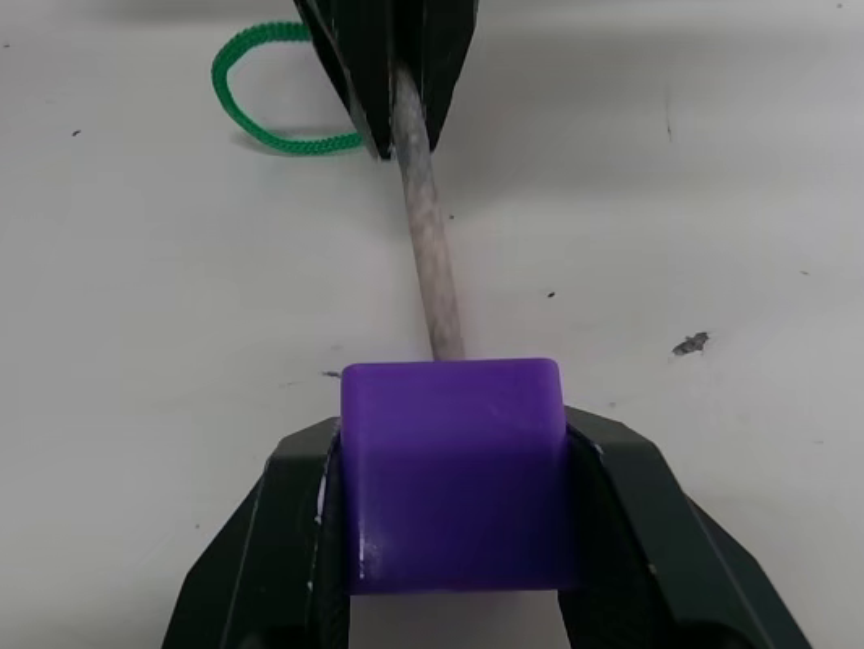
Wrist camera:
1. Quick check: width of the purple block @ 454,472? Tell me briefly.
Approximately 2.8 centimetres.
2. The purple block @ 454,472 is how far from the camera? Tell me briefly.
The depth is 7.8 centimetres.
